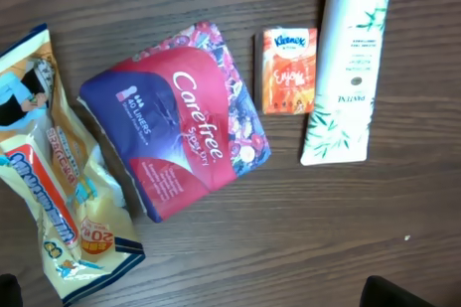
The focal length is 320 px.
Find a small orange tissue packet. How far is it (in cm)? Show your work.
Position in the image: (289, 69)
Endpoints: (283, 114), (285, 28)
Size in pixels = sqrt((285 - 283)^2 + (114 - 28)^2) = 86 px
Actual size: about 7.5 cm
Depth = focal length * actual size / size in pixels = 320 * 7.5 / 86 = 27.9 cm
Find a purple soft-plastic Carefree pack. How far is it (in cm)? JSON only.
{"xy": [176, 129], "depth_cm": 25.7}
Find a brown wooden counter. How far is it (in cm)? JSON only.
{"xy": [265, 259], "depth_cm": 36.6}
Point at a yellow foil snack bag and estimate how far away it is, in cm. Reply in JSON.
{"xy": [46, 170], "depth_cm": 23.1}
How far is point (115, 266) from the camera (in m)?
0.28
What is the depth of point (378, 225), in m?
0.38
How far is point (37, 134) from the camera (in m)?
0.23
